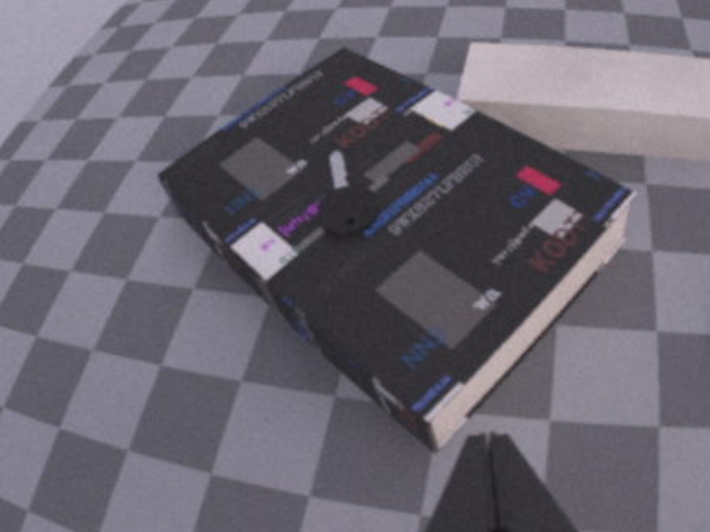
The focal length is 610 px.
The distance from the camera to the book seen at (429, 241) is 0.24 metres.
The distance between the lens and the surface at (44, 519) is 0.23 metres.
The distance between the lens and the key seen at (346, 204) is 0.26 metres.
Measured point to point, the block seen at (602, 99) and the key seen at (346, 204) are 0.14 metres apart.
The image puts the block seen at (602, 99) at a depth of 0.28 metres.
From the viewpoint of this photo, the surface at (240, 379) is 0.26 metres away.
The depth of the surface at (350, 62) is 0.33 metres.
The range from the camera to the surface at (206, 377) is 0.26 metres.
